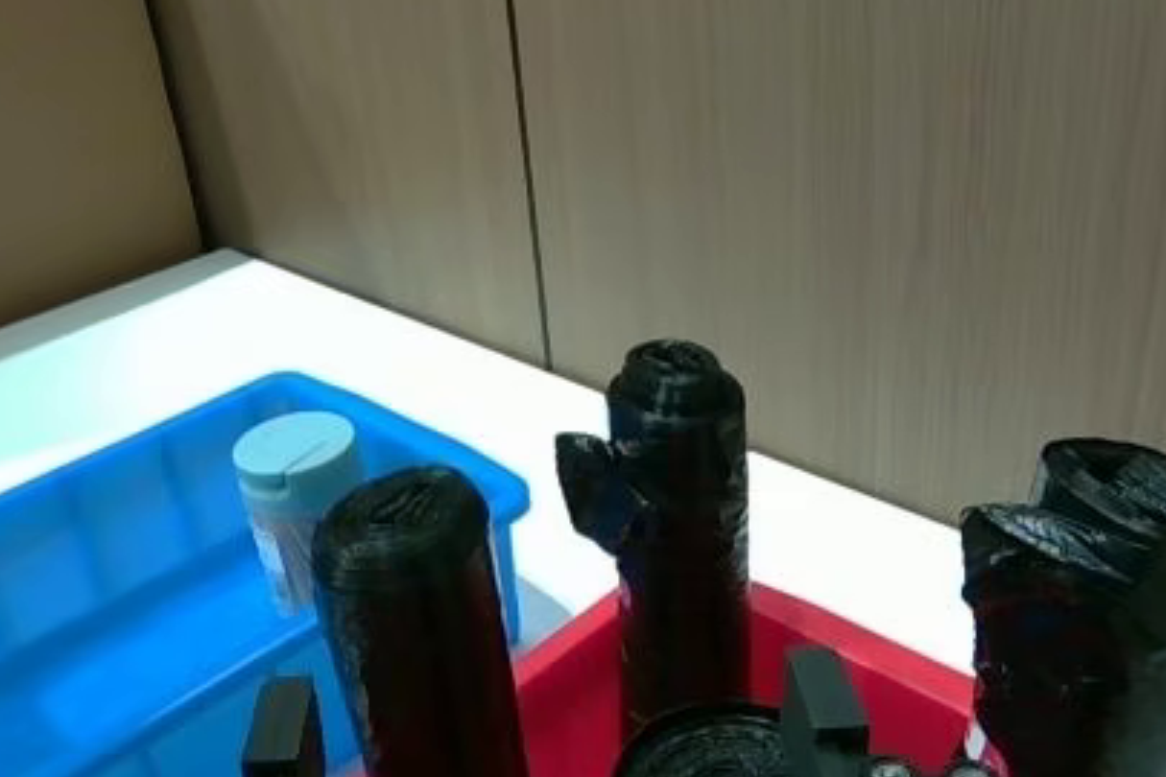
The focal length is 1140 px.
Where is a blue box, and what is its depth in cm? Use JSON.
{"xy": [41, 669], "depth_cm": 46.7}
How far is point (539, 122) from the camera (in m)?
0.608
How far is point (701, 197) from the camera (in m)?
0.544
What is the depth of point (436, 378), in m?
0.688
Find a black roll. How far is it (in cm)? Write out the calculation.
Pixel: (404, 571)
Endpoints: (354, 721), (514, 695)
Apparent span = √((514 - 354)² + (721 - 695)²) = 162 px
True span ≈ 3.8 cm
Distance from the camera = focal length · true span / apparent span = 1140 · 3.8 / 162 = 26.7 cm
